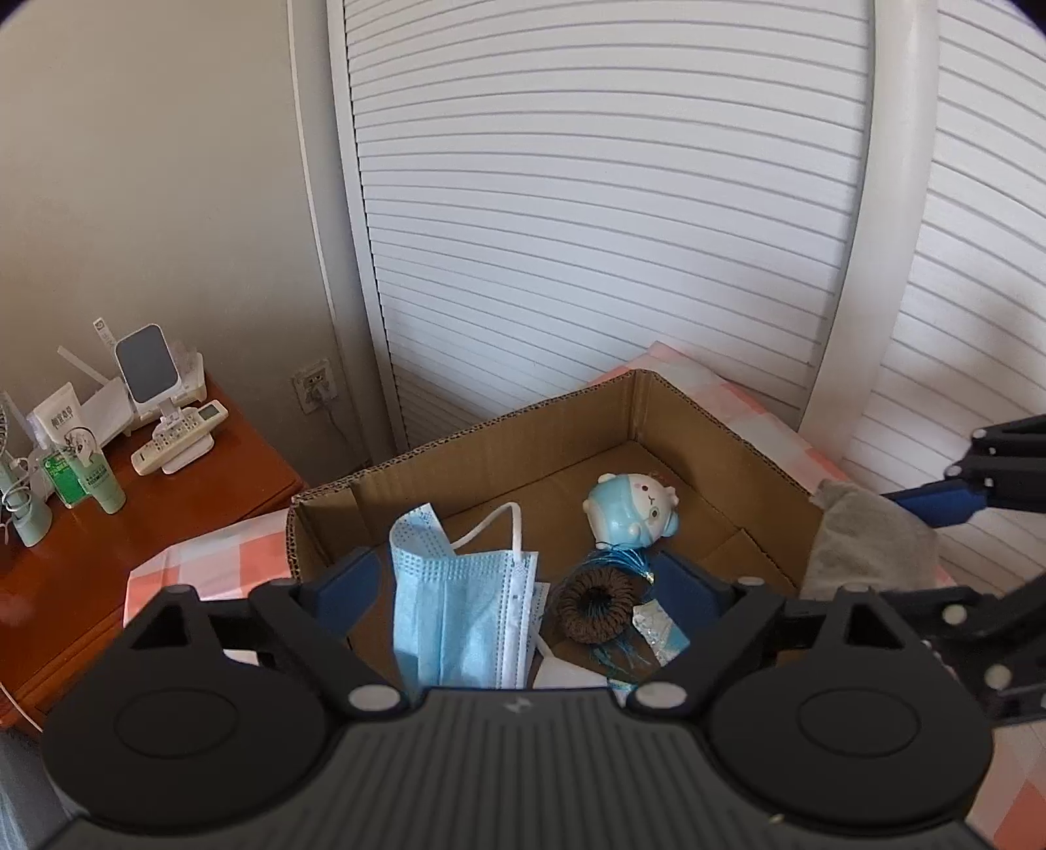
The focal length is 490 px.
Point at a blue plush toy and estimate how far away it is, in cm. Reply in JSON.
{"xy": [631, 510], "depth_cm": 26.1}
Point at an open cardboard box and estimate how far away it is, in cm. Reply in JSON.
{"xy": [500, 425], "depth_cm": 29.7}
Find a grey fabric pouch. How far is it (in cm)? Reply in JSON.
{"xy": [870, 550], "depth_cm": 12.8}
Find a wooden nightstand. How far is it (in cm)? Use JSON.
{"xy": [163, 517], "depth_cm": 40.6}
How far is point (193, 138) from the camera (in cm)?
50.5
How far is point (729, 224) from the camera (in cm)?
37.8
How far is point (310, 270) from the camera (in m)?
0.777
